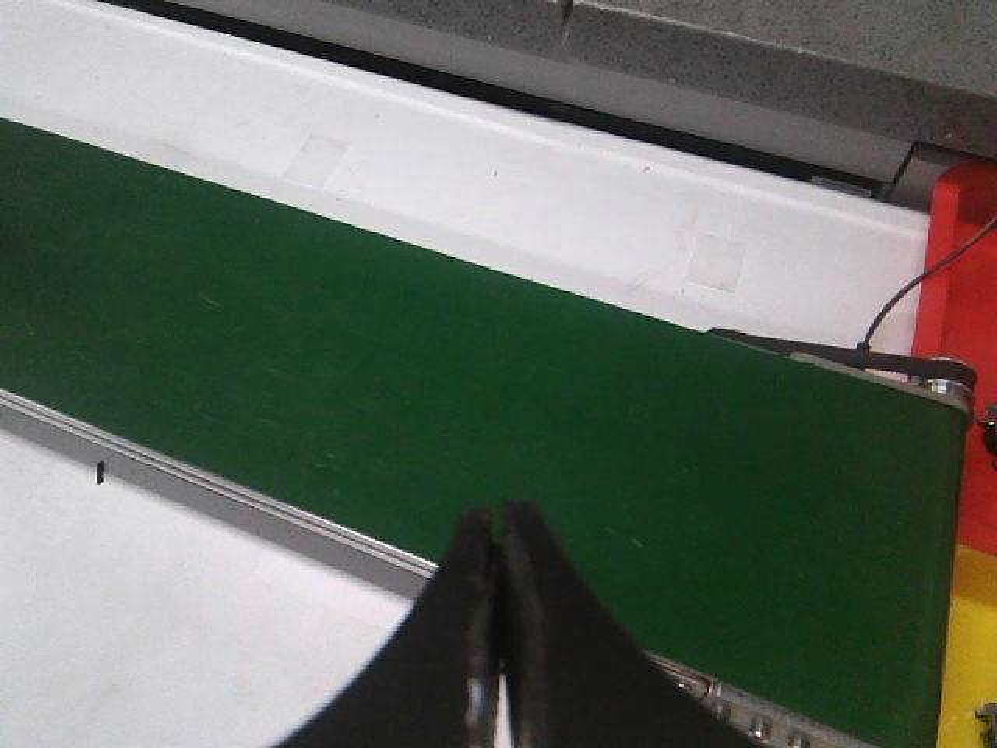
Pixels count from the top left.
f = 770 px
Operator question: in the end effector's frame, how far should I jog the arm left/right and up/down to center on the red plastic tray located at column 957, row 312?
You'd move 26.0 cm right and 6.1 cm down.
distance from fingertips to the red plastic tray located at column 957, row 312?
42.4 cm, roughly.
